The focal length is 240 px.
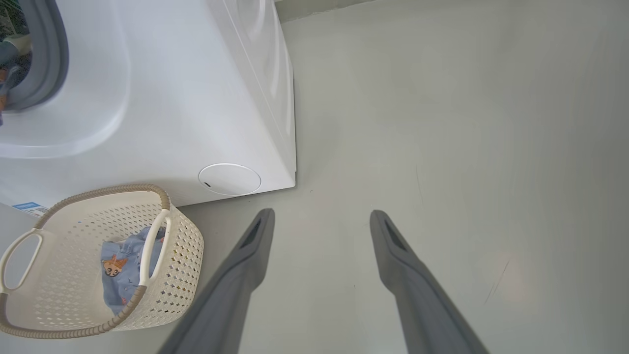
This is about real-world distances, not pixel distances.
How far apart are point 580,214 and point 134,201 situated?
0.721 meters

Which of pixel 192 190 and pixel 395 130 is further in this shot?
pixel 395 130

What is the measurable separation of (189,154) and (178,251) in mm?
149

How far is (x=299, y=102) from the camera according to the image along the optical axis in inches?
24.32

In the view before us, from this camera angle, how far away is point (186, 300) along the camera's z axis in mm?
376

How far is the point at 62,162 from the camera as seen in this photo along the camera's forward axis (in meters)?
0.351

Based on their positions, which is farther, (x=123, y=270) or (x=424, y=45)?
(x=424, y=45)

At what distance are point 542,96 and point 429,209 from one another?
35.8cm

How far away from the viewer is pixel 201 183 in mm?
424

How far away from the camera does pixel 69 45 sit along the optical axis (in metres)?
0.233

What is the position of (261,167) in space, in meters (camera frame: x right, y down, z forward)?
(-0.086, -0.010, 0.399)

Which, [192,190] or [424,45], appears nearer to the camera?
[192,190]

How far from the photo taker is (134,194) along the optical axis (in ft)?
1.323

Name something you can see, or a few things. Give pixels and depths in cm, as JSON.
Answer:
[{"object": "grey rubber gasket", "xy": [52, 53], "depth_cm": 23.6}]

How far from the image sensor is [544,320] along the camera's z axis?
0.965 ft

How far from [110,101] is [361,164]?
0.399 m

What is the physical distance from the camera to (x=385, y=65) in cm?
63.2

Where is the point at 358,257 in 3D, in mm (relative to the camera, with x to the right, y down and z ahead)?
(72, 133, 386)
